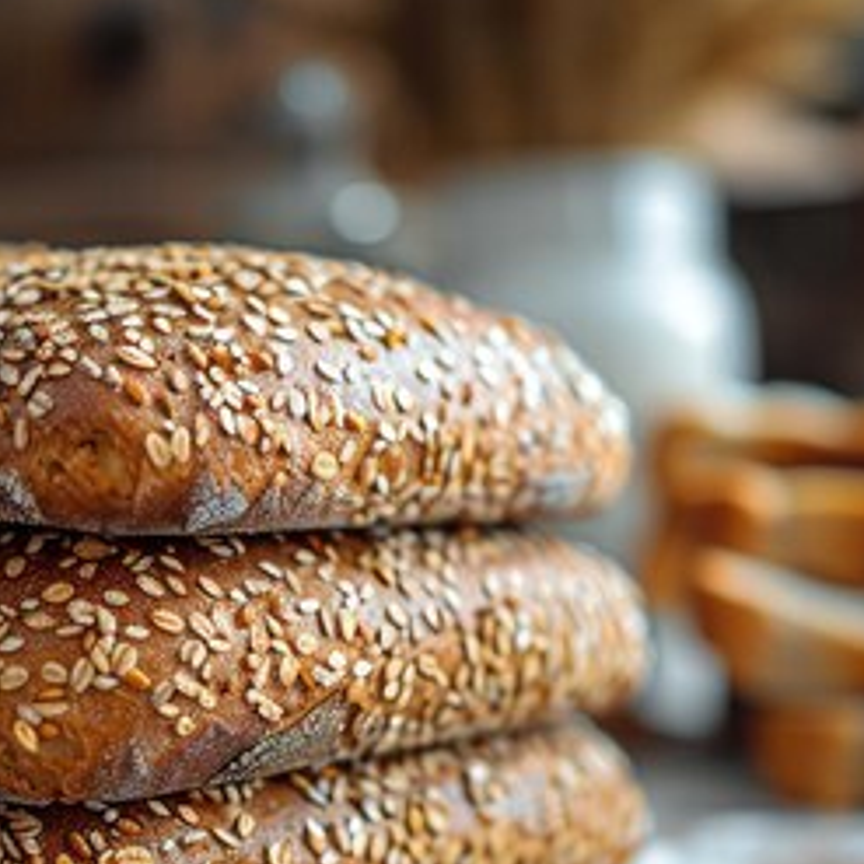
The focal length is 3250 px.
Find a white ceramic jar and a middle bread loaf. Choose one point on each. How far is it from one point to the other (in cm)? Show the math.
White ceramic jar: at (617, 320), depth ≈ 95.8 cm
Middle bread loaf: at (75, 645), depth ≈ 57.4 cm
Offset in the image plane ≈ 15.6 cm
Depth offset = 95.8 − 57.4 = 38.4 cm
Distance = √(offset in the image plane² + depth offset²) = √(15.6² + 38.4²) = 41.4 cm
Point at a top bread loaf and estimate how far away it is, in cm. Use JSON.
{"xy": [96, 393], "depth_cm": 57.2}
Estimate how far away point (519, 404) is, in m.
0.643
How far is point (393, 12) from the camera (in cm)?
102.2
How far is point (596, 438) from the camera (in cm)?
67.3
